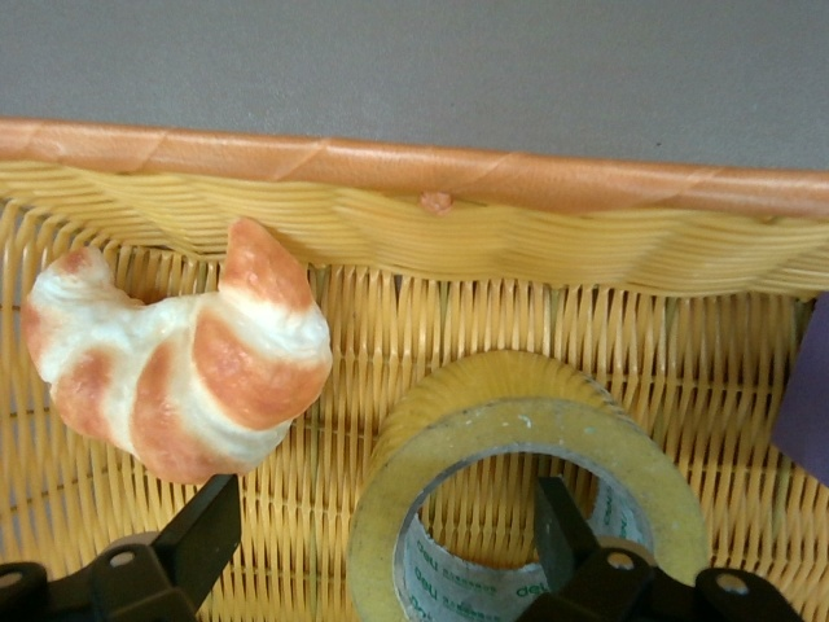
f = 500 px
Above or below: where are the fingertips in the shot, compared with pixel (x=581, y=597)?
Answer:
The fingertips appear above pixel (x=581, y=597) in the shot.
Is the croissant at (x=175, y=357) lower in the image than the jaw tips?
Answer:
No.
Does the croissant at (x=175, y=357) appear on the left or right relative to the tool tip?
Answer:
The answer is left.
